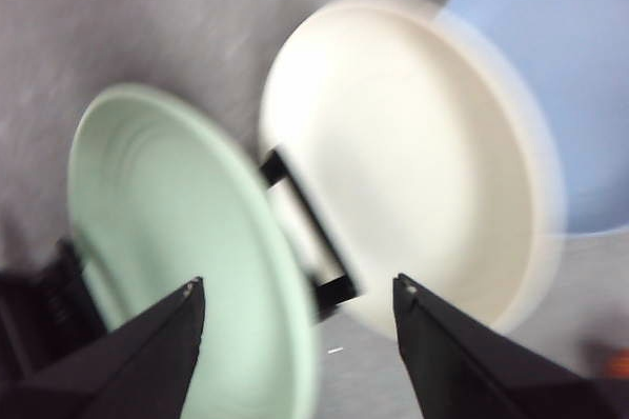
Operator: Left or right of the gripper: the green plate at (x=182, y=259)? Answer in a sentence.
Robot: Relative to the end effector, the green plate at (x=182, y=259) falls on the left.
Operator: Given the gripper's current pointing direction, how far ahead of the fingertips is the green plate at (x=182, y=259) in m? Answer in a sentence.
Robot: Along the tool axis, the green plate at (x=182, y=259) sits beyond the tool tip by 0.126m.
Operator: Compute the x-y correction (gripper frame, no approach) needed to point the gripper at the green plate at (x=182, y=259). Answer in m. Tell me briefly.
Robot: It's 0.067m left and 0.057m down in the gripper's frame.
